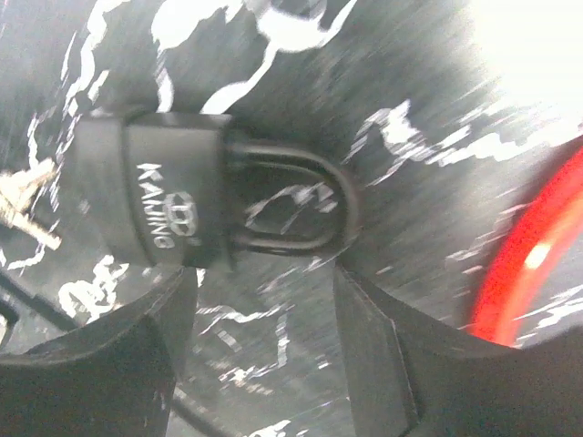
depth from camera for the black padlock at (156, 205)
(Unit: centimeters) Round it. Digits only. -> 13
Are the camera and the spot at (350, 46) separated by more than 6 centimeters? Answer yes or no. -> Yes
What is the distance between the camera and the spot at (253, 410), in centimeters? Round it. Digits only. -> 23
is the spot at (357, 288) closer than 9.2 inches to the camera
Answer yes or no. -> Yes
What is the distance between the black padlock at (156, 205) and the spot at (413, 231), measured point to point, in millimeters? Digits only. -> 86
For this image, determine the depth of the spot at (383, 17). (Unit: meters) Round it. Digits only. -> 0.10
